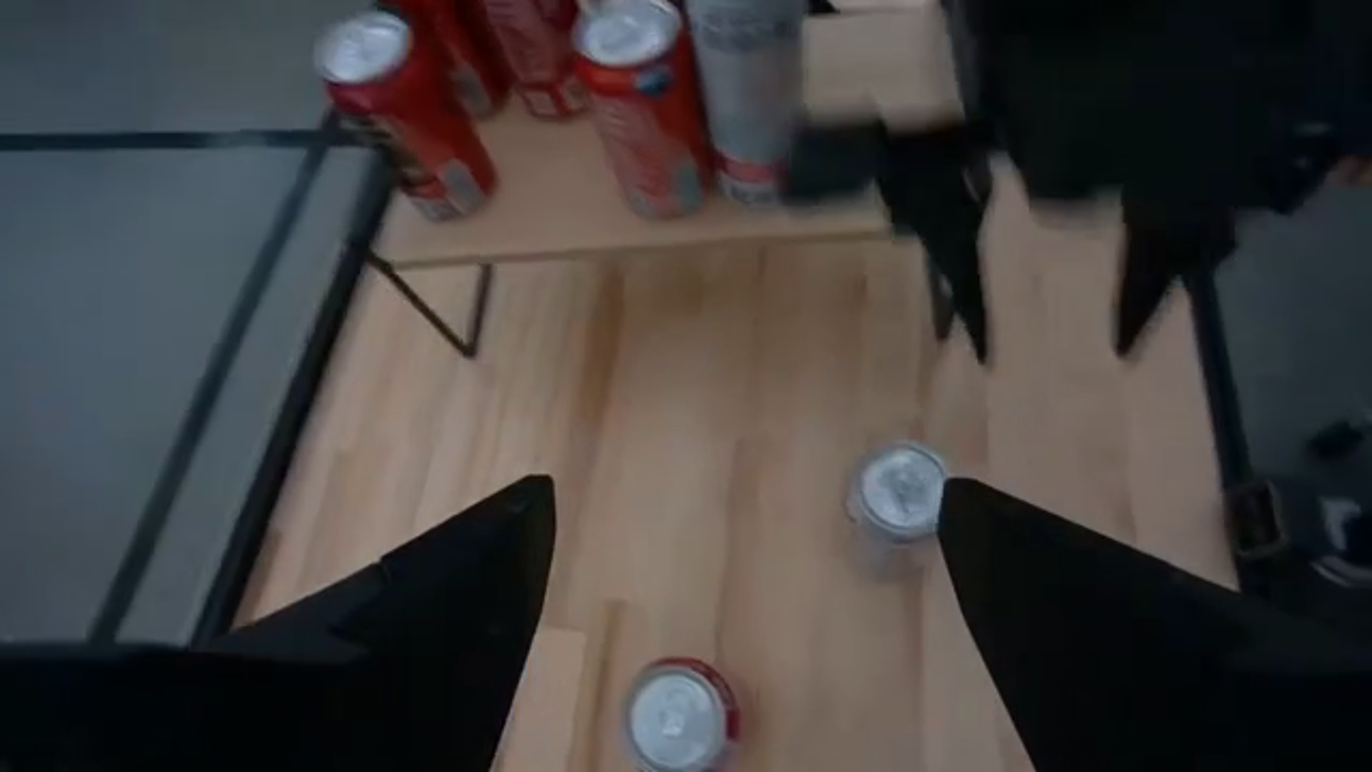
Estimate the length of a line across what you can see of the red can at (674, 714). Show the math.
Physical span ≈ 5.8 cm
Opposite edges: (627, 714), (738, 714)
Span in the image = 738 − 627 = 111 px
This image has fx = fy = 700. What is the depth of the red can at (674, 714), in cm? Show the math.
Distance from the camera = focal length × physical span / span in the image = 700 × 5.8 / 111 = 36.6 cm
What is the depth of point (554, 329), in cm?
61.2
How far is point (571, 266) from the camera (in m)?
0.637
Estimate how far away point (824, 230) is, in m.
0.439
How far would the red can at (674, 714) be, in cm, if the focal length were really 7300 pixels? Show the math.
Distance from the camera = focal length × physical span / span in the image = 7300 × 5.8 / 111 = 381.4 cm
